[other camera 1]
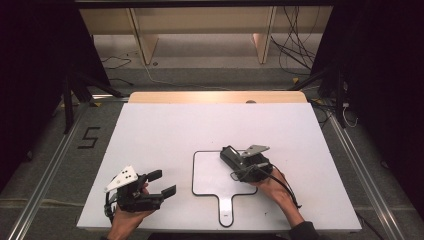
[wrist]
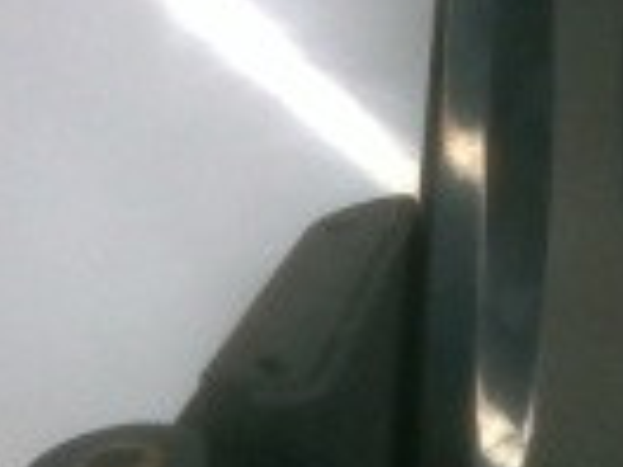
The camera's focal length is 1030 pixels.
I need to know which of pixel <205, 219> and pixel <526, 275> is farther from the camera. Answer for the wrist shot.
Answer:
pixel <205, 219>
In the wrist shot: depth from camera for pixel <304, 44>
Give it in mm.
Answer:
142 mm
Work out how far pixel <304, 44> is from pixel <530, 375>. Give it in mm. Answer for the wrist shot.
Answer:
75 mm
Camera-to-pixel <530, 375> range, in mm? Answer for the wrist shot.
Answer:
78 mm
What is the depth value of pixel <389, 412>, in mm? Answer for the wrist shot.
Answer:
80 mm
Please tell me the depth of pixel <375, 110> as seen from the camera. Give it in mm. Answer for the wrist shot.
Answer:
136 mm
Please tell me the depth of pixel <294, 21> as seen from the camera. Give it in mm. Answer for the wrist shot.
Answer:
143 mm
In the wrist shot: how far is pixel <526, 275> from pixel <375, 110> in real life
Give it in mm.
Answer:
58 mm
